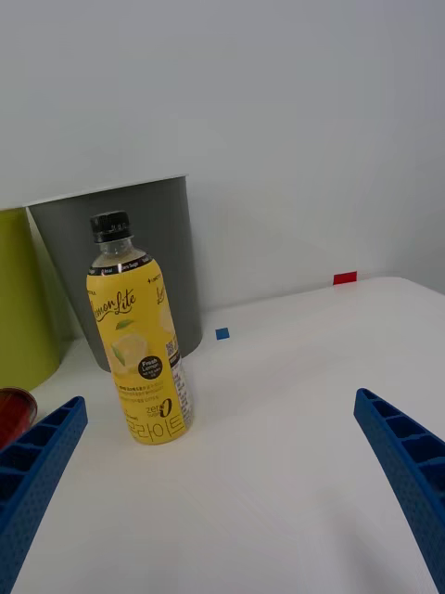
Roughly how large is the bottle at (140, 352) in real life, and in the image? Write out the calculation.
True size ≈ 20.5 cm
Opposite edges: (108, 213), (162, 441)
Size in the image = √((162 - 108)² + (441 - 213)²) = 234 px
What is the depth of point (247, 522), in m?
0.244
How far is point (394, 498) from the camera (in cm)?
24.2
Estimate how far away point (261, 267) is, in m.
0.631
